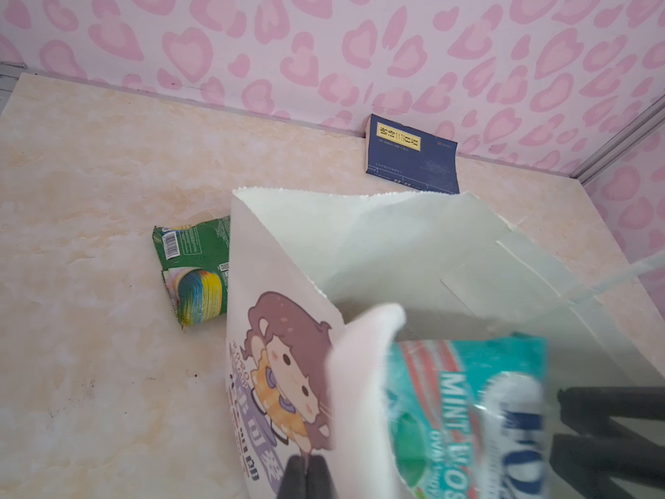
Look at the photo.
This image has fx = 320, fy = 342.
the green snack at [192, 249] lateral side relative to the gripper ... Left
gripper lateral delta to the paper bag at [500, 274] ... Right 105 mm
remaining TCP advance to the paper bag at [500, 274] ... 92 mm
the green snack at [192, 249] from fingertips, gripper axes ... Left 128 mm / down 47 mm / forward 305 mm
